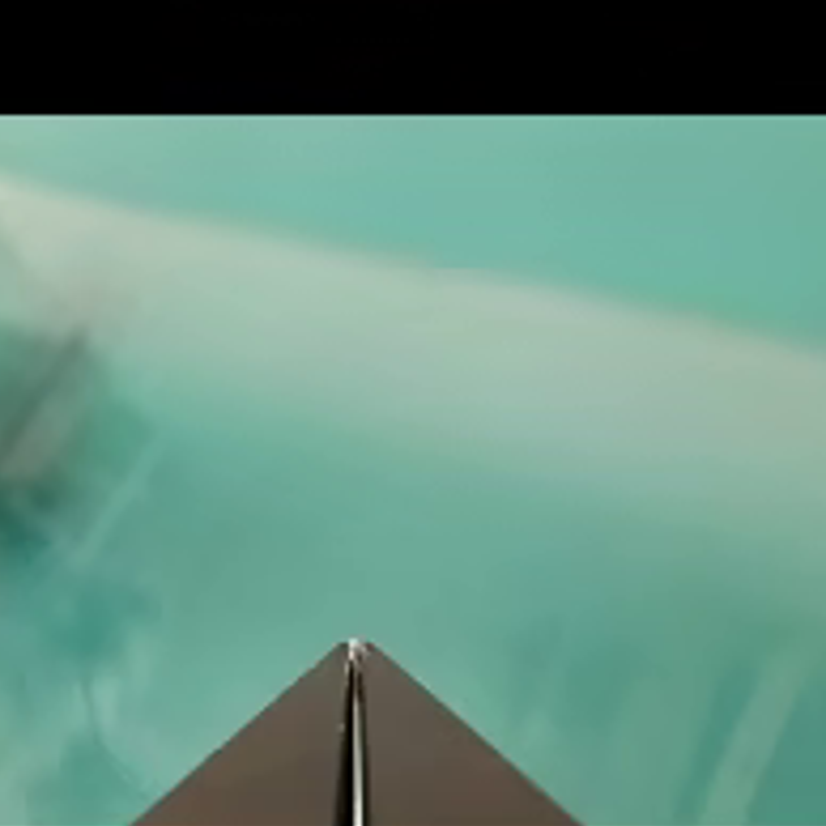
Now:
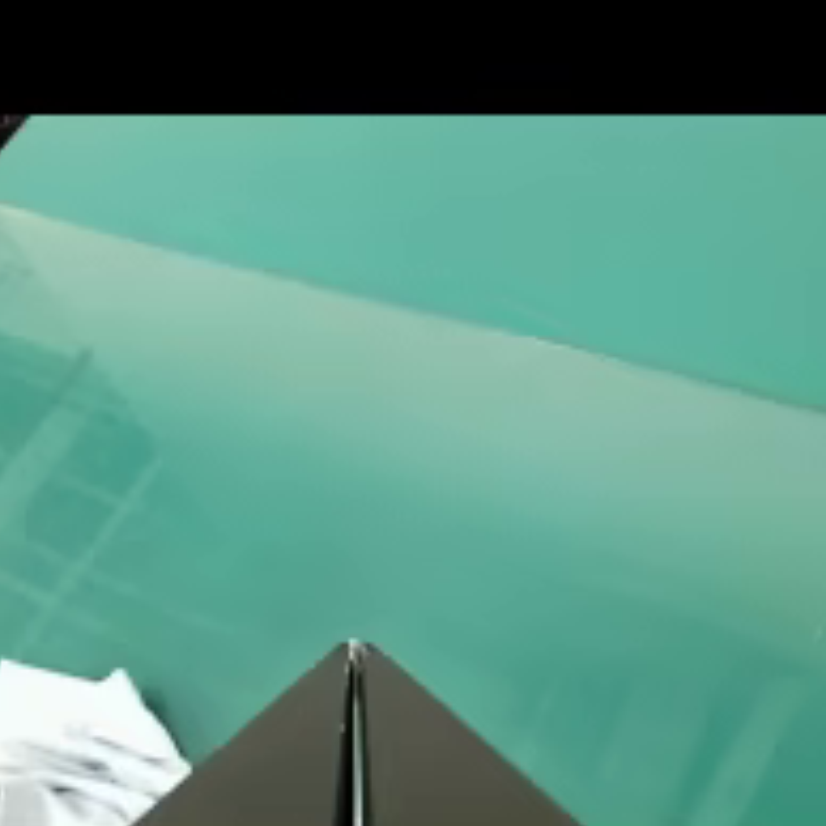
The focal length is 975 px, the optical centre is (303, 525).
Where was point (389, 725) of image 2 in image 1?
on the gripper
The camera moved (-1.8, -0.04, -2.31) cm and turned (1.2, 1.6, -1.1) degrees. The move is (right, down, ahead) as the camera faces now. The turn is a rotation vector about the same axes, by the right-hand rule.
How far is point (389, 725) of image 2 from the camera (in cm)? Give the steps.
Same point in image 1: it moves with the camera, so can't triangulate
Estimated depth ≈ 13.1 cm
